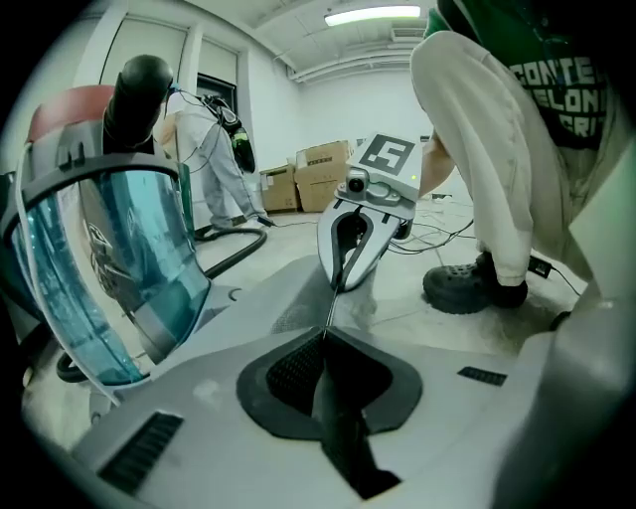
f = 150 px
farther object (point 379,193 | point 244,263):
Point 244,263
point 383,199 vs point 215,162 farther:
Point 215,162
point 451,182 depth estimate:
196 cm
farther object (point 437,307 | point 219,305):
Point 437,307
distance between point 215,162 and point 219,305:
113 cm
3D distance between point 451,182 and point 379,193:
306 cm
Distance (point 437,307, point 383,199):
28 cm
